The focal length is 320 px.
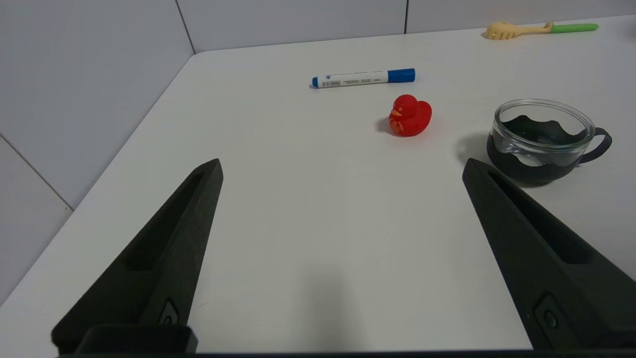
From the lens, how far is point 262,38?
67.0 centimetres

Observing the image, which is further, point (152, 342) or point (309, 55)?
point (309, 55)

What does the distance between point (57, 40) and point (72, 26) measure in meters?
0.034

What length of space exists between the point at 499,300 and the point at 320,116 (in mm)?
308

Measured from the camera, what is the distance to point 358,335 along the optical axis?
240 mm

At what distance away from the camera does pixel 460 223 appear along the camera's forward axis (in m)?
0.296

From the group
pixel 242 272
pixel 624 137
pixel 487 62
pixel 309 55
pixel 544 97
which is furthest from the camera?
pixel 309 55

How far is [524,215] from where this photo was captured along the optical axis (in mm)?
98

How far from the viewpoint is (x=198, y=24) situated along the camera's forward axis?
2.151 ft

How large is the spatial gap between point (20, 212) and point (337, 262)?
321 millimetres

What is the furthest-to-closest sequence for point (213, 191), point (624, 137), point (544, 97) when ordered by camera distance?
point (544, 97), point (624, 137), point (213, 191)

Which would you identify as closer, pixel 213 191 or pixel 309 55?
pixel 213 191

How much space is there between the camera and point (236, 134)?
44.5 centimetres

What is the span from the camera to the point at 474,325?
0.765 feet

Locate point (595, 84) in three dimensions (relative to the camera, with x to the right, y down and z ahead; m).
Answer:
(0.381, -0.124, 0.430)

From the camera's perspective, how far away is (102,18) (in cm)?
42.9

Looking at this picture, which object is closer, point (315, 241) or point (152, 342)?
point (152, 342)

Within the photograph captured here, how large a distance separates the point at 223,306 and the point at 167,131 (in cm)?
30.5

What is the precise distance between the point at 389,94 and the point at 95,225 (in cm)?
41.5

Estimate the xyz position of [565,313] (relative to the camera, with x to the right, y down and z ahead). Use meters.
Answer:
(0.060, 0.033, 0.075)

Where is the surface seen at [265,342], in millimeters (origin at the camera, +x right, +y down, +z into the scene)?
(-38, 128, 246)

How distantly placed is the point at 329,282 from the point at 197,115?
1.148ft

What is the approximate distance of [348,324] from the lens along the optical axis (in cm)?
24.7
